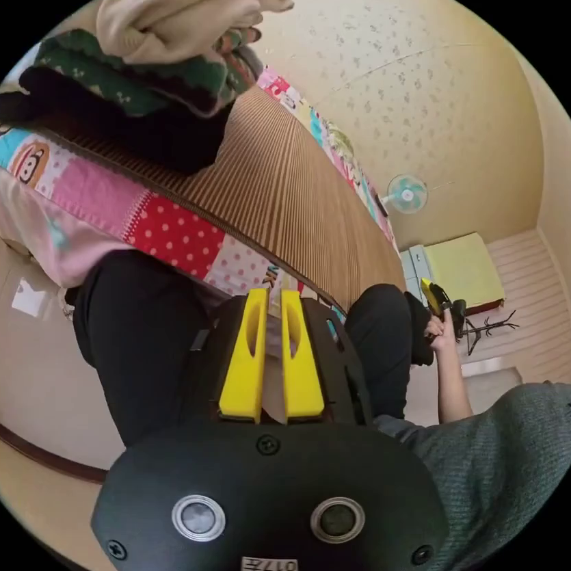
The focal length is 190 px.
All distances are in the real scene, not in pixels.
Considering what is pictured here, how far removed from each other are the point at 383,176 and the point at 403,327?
1878mm

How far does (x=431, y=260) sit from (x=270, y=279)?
2.831 metres

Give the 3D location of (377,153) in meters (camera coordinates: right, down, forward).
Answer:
(0.876, -1.245, 1.445)

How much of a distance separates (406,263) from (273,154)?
2579mm

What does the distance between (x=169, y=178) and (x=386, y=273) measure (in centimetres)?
107.0

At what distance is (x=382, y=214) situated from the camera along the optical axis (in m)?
1.633

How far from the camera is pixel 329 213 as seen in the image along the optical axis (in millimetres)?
598

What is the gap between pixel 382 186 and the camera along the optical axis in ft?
5.710

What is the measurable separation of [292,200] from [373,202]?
135.4 centimetres

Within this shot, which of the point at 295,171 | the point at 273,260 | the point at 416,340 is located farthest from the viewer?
the point at 416,340

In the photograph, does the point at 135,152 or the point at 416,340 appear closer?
the point at 135,152

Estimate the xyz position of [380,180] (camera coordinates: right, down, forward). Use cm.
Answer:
(99.2, -109.0, 169.3)

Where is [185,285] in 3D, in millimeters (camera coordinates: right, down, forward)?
(-147, -1, 260)

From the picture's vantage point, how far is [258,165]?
0.384m

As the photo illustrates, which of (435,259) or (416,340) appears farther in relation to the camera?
(435,259)

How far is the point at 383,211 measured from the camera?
5.404ft

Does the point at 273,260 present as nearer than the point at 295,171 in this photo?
Yes

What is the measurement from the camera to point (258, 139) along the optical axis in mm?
422

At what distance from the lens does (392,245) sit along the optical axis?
1.471m

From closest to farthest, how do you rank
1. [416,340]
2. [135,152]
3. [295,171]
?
[135,152], [295,171], [416,340]

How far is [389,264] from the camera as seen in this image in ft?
3.689

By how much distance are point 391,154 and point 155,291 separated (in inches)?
82.84

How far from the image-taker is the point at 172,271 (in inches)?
9.65
